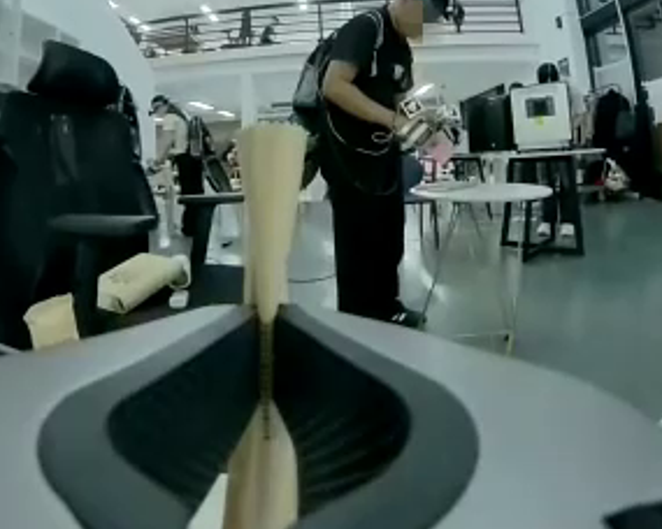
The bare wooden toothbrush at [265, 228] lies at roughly 0.11 m from the camera.
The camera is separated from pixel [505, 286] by 2.06 m.
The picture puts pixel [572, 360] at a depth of 1.31 m.
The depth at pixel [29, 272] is 0.80 m.
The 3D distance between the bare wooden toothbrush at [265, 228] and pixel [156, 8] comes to 7.27 m.
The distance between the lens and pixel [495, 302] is 1.87 m.
